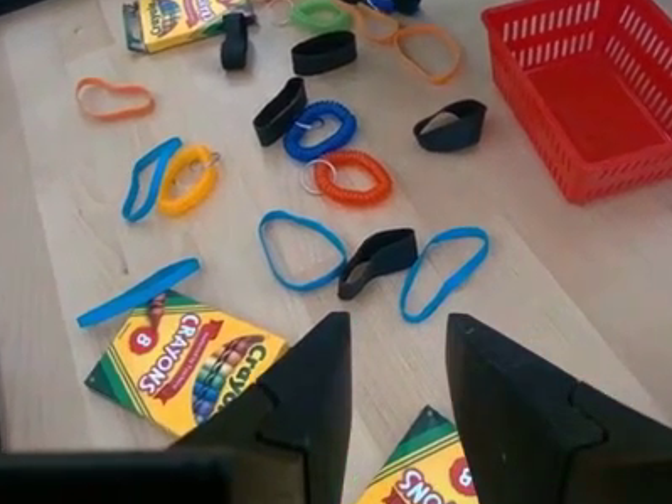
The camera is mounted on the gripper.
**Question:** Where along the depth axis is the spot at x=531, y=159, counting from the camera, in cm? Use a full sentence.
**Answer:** From the lens, the spot at x=531, y=159 is about 37.5 cm away.

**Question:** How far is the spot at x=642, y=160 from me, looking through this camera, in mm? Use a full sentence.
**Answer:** From the viewpoint of this photo, the spot at x=642, y=160 is 305 mm away.

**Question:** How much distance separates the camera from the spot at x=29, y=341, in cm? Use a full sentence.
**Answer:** Looking through the camera, the spot at x=29, y=341 is about 35.0 cm away.

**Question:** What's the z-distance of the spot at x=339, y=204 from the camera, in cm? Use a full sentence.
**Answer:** The spot at x=339, y=204 is at a depth of 37.3 cm.

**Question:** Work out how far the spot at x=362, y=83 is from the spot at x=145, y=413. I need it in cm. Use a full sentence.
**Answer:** As the crow flies, the spot at x=362, y=83 to the spot at x=145, y=413 is 28.6 cm.

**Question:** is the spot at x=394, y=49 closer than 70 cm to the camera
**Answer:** yes

